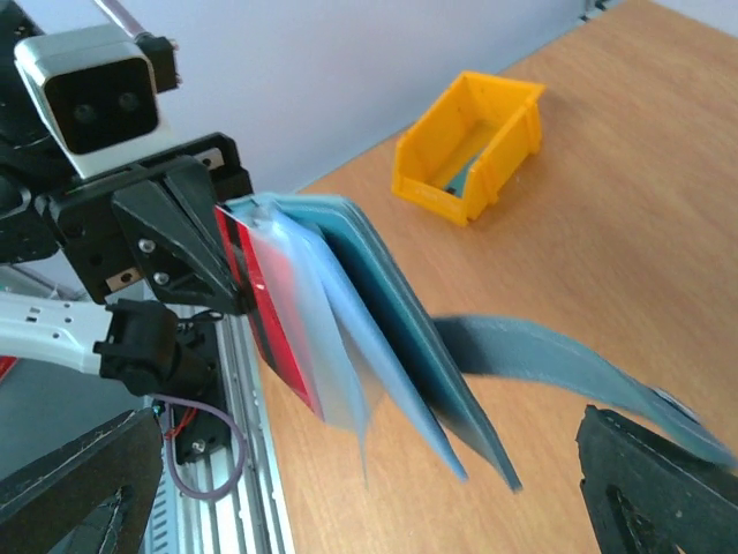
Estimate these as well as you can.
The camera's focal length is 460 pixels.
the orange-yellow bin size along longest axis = 18.6 cm.
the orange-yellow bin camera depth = 61.2 cm.
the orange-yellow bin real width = 13.1 cm.
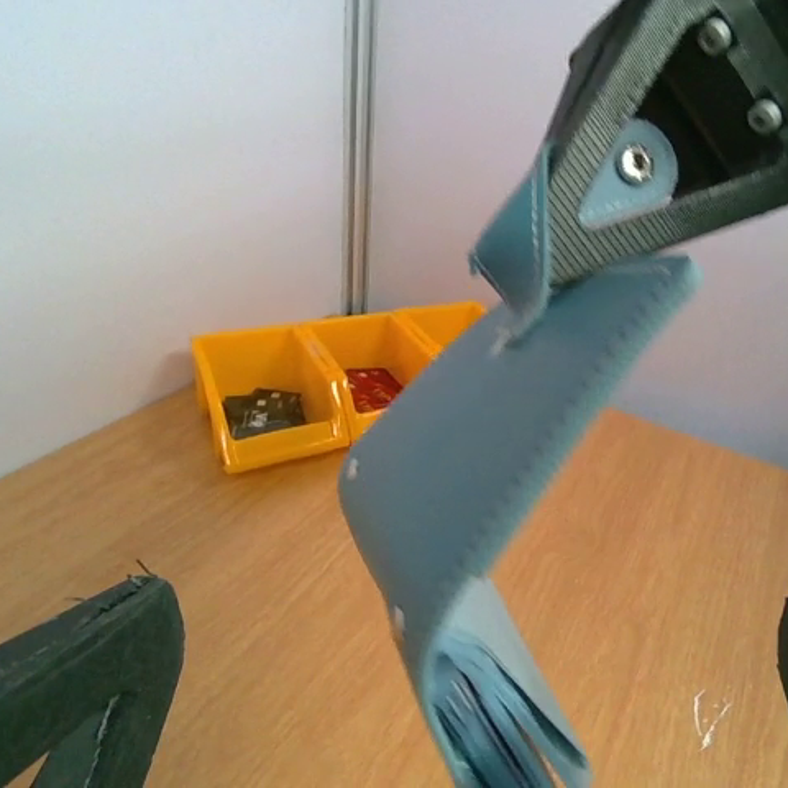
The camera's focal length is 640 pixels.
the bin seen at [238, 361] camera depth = 71.0 cm.
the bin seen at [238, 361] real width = 12.2 cm.
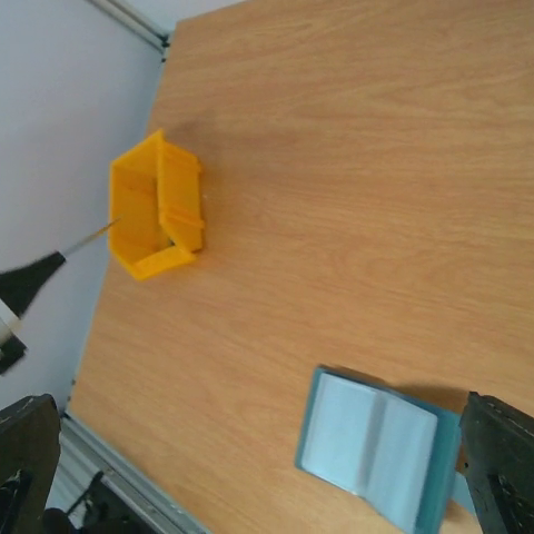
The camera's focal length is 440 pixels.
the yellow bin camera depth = 65.4 cm.
